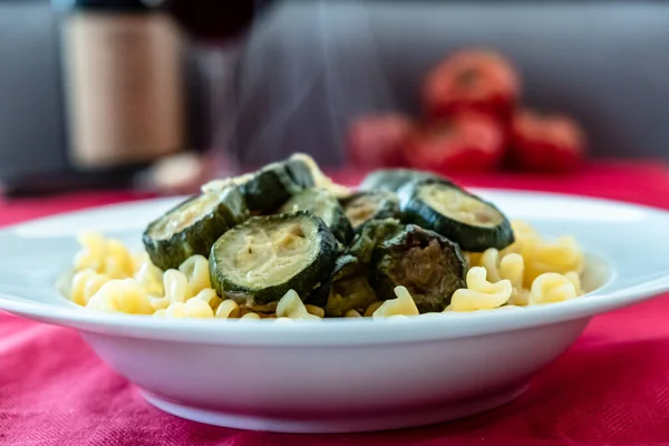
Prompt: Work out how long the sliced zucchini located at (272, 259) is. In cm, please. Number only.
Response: 3.9

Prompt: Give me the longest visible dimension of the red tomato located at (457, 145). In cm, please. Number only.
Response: 6.6

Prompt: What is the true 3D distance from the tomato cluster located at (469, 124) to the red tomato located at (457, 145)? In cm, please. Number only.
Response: 3.1

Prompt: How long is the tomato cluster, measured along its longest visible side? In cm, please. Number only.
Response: 15.9

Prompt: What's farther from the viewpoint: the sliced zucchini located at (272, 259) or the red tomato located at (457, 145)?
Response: red tomato

